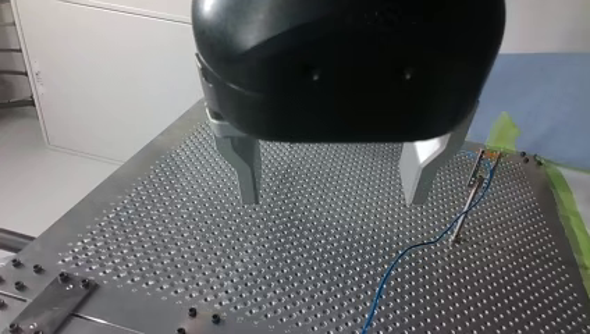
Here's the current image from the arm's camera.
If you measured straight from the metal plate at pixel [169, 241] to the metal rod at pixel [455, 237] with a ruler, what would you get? 45.4 centimetres
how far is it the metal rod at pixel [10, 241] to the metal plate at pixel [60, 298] 17.6 centimetres
